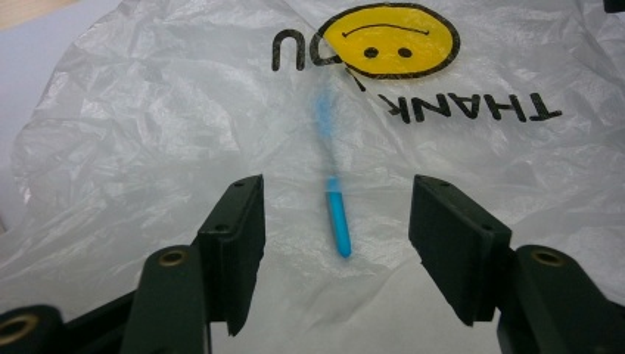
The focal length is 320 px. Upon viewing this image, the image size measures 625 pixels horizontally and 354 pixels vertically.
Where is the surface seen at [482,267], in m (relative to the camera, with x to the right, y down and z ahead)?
(0.034, 0.018, 0.063)

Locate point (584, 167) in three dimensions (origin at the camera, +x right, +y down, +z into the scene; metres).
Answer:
(0.187, -0.007, 0.218)

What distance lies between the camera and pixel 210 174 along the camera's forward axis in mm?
206

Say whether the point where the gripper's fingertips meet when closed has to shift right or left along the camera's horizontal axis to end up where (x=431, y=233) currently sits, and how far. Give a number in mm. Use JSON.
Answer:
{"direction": "right", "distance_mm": 20}

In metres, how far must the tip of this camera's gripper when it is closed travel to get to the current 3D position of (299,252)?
0.080

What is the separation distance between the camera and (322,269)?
179 mm

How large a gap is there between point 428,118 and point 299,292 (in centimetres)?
15.2

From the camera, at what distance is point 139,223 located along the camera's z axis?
18.9cm

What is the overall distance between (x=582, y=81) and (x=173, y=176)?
325 millimetres

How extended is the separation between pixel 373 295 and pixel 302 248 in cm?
4.6

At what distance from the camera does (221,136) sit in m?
0.221

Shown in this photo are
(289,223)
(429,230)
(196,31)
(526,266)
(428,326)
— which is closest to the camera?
(526,266)

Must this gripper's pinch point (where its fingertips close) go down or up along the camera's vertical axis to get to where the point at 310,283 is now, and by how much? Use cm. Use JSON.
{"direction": "down", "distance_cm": 5.1}

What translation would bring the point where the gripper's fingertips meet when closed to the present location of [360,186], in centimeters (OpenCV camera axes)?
(2.1, -0.2, 9.1)

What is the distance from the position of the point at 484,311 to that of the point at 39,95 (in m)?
0.310

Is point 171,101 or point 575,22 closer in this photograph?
point 171,101

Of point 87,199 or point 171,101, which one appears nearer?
point 87,199

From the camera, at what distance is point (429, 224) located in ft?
0.263

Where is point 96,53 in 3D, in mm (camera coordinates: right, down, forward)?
(-178, -102, 262)

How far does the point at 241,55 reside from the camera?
264mm

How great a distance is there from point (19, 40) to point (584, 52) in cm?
48.5

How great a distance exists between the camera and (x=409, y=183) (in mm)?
207

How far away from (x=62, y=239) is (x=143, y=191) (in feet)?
0.165

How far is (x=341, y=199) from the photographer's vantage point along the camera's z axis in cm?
19.7

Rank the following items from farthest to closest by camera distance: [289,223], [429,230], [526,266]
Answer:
[289,223] > [429,230] > [526,266]

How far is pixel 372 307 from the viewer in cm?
17.0
